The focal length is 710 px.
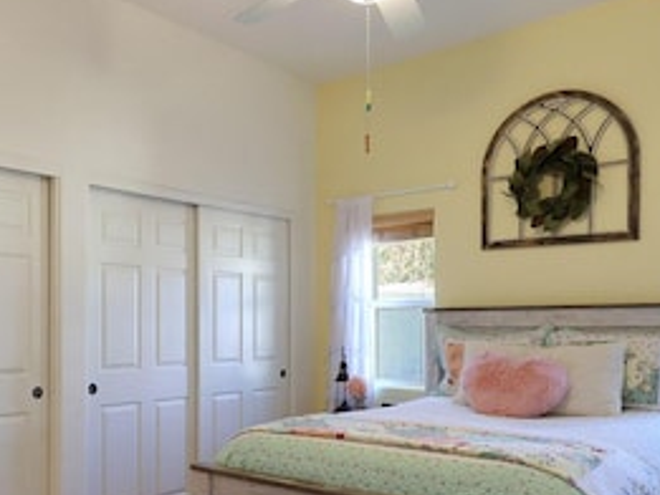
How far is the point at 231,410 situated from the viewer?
420 centimetres

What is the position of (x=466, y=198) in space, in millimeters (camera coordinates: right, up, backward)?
(773, 263, -4333)

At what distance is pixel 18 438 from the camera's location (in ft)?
10.1

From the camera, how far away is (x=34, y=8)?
3.30m

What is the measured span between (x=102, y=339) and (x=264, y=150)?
1.69m

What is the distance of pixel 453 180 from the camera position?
173 inches

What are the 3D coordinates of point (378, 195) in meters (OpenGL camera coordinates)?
(0.28, 0.31, -4.66)

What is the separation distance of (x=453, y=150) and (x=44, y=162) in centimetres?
237

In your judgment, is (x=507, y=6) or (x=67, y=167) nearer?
(x=67, y=167)

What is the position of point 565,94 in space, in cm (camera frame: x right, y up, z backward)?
(122, 78, -406)

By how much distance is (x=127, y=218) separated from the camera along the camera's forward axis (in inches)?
147

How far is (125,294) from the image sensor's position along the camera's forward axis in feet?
12.0

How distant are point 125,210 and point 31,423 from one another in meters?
1.22

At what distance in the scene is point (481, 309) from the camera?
13.5 feet

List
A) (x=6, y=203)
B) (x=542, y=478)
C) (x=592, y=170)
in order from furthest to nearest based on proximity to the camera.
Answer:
(x=592, y=170)
(x=6, y=203)
(x=542, y=478)

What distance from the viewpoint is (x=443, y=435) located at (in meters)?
2.49

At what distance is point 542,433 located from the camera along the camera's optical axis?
2630 millimetres

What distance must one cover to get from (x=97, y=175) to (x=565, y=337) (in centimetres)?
251

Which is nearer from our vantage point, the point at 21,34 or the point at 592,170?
the point at 21,34

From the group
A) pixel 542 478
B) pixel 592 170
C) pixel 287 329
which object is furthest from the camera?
pixel 287 329

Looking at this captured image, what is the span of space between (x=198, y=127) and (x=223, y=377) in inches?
58.4

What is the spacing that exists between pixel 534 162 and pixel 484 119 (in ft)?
1.44
